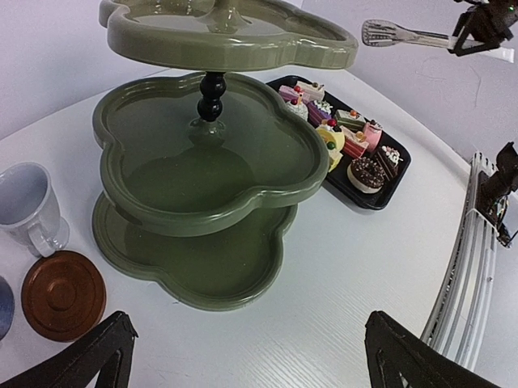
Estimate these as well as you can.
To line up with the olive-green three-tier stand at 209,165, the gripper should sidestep left.
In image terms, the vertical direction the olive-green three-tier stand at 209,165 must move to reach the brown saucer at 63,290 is down.
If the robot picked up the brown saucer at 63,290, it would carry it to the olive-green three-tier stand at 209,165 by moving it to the right in the frame.
